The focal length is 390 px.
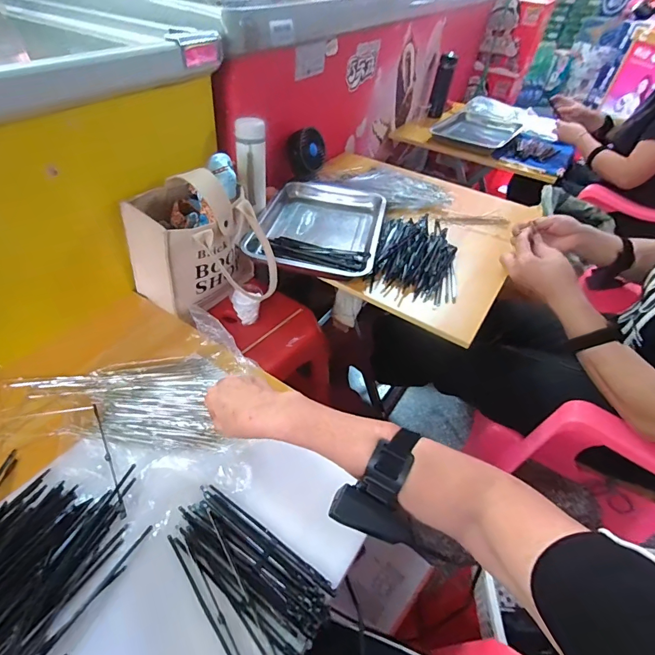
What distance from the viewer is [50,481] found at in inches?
19.38

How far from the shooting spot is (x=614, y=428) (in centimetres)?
65.1

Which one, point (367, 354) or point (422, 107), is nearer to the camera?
point (367, 354)

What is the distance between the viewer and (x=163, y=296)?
72.3 cm

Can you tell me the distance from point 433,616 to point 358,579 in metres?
0.198

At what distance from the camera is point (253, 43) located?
30.30 inches

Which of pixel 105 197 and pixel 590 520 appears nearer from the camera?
pixel 105 197

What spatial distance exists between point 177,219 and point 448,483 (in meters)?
0.625

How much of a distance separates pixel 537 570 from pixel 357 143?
52.11 inches

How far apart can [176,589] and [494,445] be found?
2.230ft

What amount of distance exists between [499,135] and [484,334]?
42.21 inches

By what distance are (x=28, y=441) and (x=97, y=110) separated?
643mm

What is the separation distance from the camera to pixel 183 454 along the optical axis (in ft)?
1.750

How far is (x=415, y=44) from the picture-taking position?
134.9 centimetres

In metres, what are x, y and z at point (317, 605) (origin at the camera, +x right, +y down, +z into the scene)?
(-0.013, 0.299, 0.423)

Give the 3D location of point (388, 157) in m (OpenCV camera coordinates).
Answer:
(0.243, -0.706, 1.633)

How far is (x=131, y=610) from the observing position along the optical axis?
16.16 inches

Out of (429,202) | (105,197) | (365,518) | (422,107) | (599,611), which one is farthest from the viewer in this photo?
(422,107)

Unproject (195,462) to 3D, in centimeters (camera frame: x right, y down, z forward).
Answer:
(-18.4, 18.4, 52.3)

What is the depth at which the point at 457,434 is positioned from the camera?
1.227m

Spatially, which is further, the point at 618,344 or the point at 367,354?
the point at 367,354

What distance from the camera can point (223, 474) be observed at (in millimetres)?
519

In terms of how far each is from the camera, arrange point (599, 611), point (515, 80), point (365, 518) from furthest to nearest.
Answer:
point (515, 80), point (365, 518), point (599, 611)
